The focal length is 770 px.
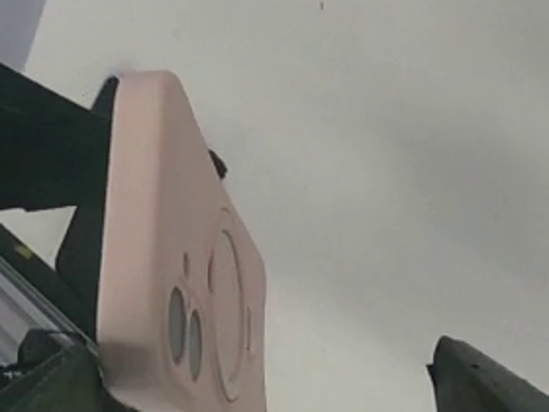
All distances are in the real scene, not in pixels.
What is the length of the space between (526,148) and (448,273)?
0.08 m

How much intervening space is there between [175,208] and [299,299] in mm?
320

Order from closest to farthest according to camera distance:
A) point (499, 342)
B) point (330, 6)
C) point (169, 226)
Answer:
point (169, 226), point (499, 342), point (330, 6)

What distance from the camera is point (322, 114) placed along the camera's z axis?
48.7 centimetres

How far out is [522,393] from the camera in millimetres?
109

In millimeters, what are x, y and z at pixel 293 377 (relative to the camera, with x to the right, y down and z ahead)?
(12, 109, 480)

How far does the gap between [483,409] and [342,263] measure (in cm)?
35.4

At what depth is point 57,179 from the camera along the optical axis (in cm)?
23.1

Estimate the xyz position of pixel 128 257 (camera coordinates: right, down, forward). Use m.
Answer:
(-0.029, 0.011, 0.153)

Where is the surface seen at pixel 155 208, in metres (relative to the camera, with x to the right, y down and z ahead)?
(-0.024, 0.001, 0.158)

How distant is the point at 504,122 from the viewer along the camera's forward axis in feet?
1.35

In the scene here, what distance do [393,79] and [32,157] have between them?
0.28m

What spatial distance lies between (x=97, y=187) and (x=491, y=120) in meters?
0.25

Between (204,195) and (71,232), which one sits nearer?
(204,195)

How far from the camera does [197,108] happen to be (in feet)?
1.82

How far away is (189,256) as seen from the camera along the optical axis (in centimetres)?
17.9

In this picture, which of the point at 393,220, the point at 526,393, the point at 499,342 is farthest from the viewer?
the point at 393,220

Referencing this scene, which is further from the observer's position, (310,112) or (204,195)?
(310,112)

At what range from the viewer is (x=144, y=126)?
0.540ft

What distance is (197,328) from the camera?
18.1 centimetres

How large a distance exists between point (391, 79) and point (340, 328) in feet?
0.50

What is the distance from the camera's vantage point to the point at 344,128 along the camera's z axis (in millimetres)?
475
